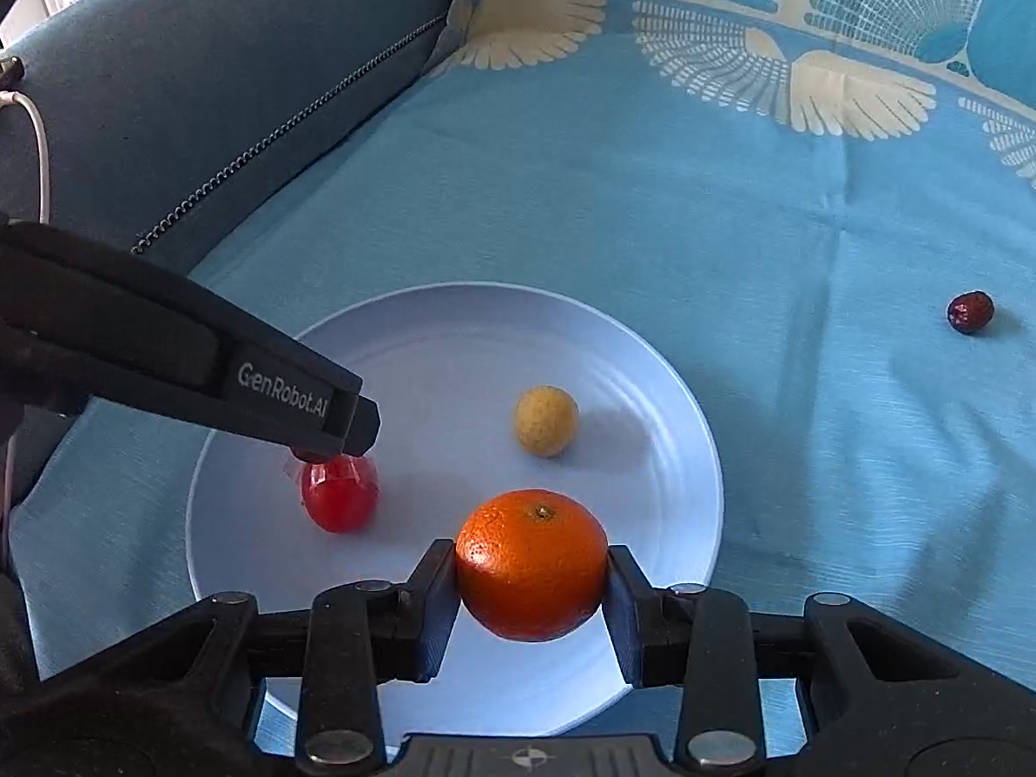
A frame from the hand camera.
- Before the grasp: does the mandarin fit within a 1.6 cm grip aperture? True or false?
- False.
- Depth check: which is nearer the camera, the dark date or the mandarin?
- The mandarin.
